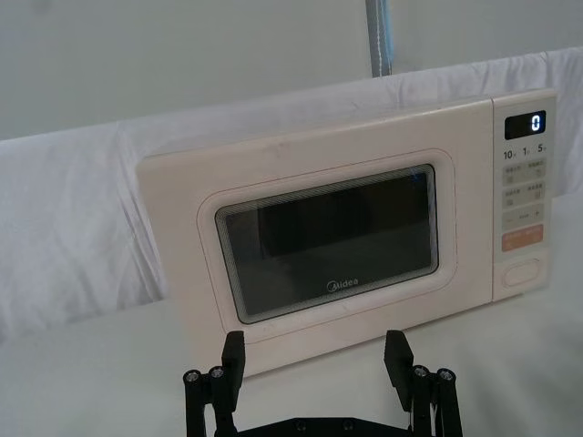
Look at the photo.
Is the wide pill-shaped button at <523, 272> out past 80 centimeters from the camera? no
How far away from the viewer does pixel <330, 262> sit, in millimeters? Around 367 millimeters.
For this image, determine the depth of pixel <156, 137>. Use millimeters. Roughly 610 millimeters.
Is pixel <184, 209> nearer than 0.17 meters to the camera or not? no
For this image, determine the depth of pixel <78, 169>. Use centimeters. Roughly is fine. 59 centimeters.
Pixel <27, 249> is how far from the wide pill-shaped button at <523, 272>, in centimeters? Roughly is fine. 74 centimeters
